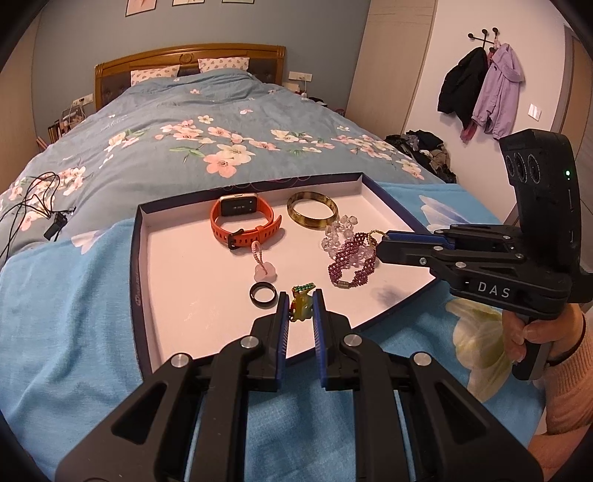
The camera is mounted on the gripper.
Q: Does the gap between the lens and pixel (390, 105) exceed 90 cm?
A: Yes.
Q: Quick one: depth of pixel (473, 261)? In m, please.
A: 0.112 m.
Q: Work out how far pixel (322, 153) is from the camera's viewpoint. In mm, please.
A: 640 mm.
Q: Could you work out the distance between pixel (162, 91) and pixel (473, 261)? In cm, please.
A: 181.7 cm.
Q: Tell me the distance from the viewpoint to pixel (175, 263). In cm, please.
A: 18.9 cm.
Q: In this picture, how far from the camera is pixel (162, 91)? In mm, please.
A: 1137 mm.
